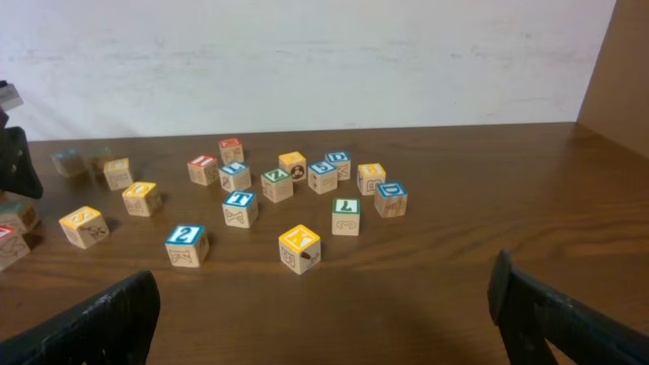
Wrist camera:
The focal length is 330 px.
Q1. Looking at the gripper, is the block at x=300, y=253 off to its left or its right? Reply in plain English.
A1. Aligning the TCP with the block at x=300, y=253 requires a shift to the left.

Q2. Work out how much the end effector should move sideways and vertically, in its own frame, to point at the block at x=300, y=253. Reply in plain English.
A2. The in-plane displacement from the gripper axis to the block at x=300, y=253 amounts to 2.0 centimeters left and 11.6 centimeters down.

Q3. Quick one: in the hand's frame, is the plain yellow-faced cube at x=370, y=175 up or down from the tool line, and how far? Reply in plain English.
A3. In the gripper's frame, the vertical correction needed to align with the plain yellow-faced cube at x=370, y=175 is 9.7 centimeters down.

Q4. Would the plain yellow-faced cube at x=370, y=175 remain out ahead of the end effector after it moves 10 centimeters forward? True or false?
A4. true

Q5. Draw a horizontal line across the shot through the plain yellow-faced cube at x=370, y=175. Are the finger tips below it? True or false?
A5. True.

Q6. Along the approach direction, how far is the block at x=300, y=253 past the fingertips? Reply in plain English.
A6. For the fingertips to be even with the block at x=300, y=253, the arm must advance 17.7 centimeters.

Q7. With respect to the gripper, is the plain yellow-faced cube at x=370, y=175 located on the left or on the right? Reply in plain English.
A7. With the gripper as reference, the plain yellow-faced cube at x=370, y=175 sits to the right.

